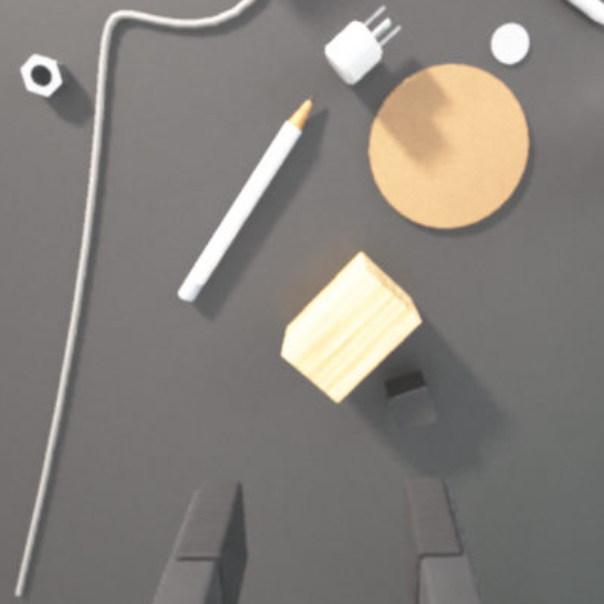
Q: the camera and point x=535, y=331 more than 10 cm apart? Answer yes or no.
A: Yes
